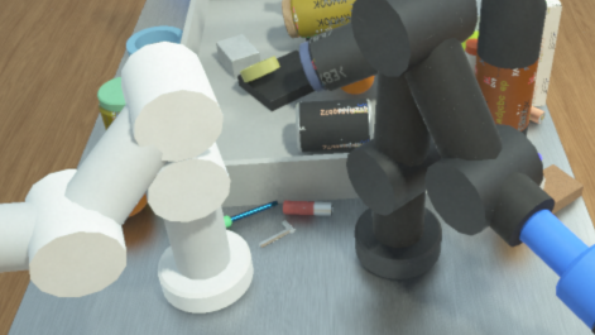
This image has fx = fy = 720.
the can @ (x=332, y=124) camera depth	1027 millimeters
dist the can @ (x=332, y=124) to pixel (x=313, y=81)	88 millimeters
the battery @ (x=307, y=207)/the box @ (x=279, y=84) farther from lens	The box
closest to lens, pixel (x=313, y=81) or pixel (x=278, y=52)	Pixel (x=313, y=81)
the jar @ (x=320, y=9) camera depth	1199 millimeters
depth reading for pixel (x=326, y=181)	981 millimeters
